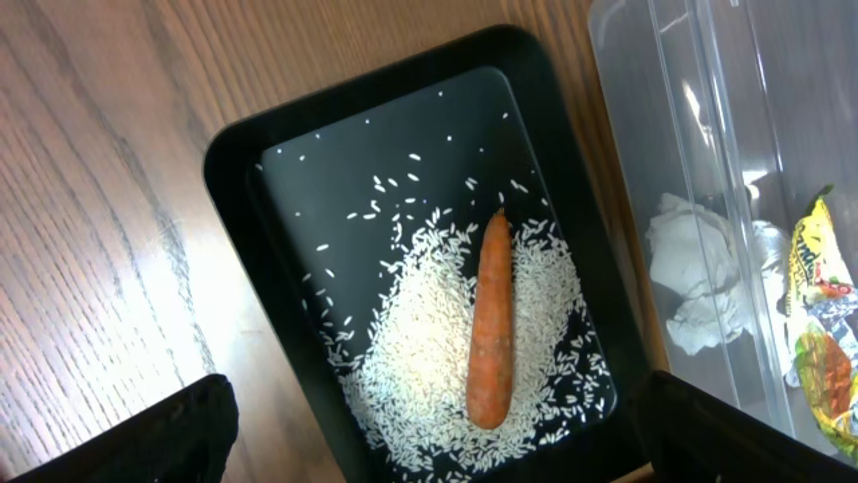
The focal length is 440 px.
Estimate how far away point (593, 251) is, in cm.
26.3
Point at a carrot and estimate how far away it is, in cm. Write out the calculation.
Pixel: (489, 364)
Edge pixels: (486, 428), (502, 213)
Span in pixels = √((502 − 486)² + (428 − 213)²) = 216 px
Physical span ≈ 13.0 cm
Depth = focal length × physical span ÷ span in pixels = 440 × 13.0 ÷ 216 = 26.5 cm
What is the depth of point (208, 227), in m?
0.253
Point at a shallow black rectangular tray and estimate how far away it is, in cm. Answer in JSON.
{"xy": [499, 54], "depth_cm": 25.1}
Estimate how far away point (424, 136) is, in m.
0.261
